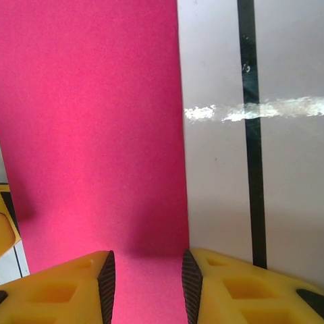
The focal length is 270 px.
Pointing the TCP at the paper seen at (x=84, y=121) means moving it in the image up.
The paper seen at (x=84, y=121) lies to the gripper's left.
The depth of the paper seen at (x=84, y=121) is 10.6 cm.
